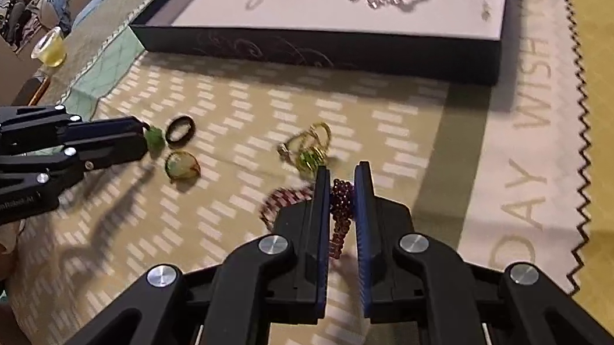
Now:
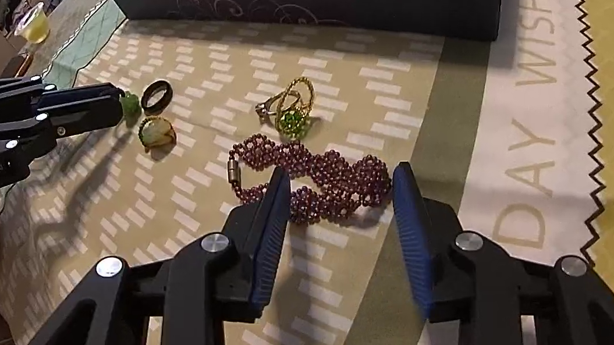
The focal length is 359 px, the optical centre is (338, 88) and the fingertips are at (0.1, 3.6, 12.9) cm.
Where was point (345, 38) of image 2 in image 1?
[359, 82]
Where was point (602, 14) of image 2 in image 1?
[597, 56]
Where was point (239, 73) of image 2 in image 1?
[259, 112]
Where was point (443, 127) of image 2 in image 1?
[446, 167]
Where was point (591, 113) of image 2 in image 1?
[581, 152]
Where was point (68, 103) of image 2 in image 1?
[95, 138]
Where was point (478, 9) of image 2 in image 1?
[480, 57]
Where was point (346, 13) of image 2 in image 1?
[359, 58]
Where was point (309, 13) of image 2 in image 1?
[324, 57]
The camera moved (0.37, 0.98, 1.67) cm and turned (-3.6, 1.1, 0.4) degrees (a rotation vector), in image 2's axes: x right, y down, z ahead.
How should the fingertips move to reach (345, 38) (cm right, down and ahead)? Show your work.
Match in image 1: (359, 82)
Lens distortion: small
Corrected for the turn = (359, 82) rotated by (3.6, -1.1, -0.4) degrees = (352, 59)
Disparity in y = 59 - 38 = 21 px
Pixels from centre = 59 - 88 = -29 px
Depth = (focal length * move down - pixels from centre * move ahead) / disparity = (359 * 0.98 - (-29) * 1.67) / 21 = (351.82 - (-48.43)) / 21 = 400.25 / 21 = 19.1 cm
Right of the camera = (x - centre x) * depth / focal length = (345 - 338) * 19.1 / 359 = 0.4 cm
Down from the camera = (y - centre y) * depth / focal length = (38 - 88) * 19.1 / 359 = -2.7 cm
Offset = (right, down, depth) - fingertips = (0.4, -2.7, 19.1) - (0.1, 3.6, 12.9) = (0.3, -6.3, 6.2) cm
Would the fingertips close on that exact spot? no
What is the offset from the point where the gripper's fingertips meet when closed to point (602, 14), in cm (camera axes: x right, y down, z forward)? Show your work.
Match in image 1: (597, 56)
Lens distortion: too large to triangulate
Estimated depth ~ 15.0 cm
Right of the camera ~ 14.1 cm
Down from the camera ~ -4.0 cm
Offset = (right, down, depth) - fingertips = (14.1, -4.0, 15.0) - (0.1, 3.6, 12.9) = (14.0, -7.6, 2.1) cm
Would the fingertips close on that exact spot? no
